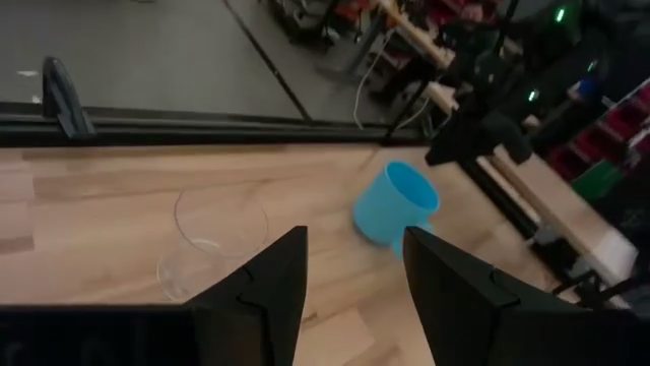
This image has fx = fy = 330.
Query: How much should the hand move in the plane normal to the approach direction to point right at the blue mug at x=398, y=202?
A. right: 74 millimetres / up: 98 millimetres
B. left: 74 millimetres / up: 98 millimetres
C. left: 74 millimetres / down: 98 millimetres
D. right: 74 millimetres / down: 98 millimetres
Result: D
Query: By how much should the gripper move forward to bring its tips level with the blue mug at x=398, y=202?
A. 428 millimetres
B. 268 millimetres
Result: B
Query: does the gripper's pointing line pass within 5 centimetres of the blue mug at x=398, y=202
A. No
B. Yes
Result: A
